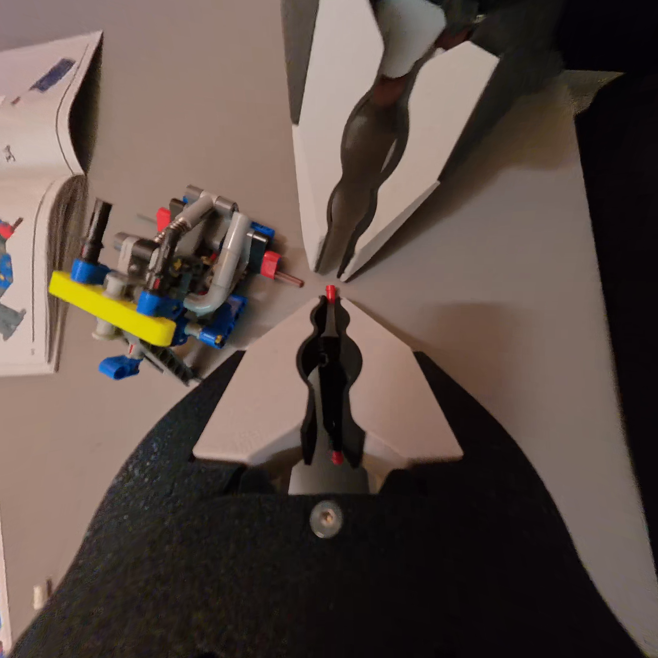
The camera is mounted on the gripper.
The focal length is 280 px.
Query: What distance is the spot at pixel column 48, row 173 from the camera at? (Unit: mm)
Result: 189 mm from the camera.
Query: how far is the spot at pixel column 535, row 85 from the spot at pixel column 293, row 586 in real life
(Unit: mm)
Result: About 263 mm apart.
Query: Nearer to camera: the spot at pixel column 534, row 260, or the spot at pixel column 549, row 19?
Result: The spot at pixel column 549, row 19.
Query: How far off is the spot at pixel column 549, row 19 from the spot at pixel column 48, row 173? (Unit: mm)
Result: Straight line: 282 mm.
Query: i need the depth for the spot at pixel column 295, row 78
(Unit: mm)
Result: About 101 mm from the camera.
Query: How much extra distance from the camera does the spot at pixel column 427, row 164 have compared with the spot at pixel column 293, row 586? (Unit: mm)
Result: 73 mm more distance.
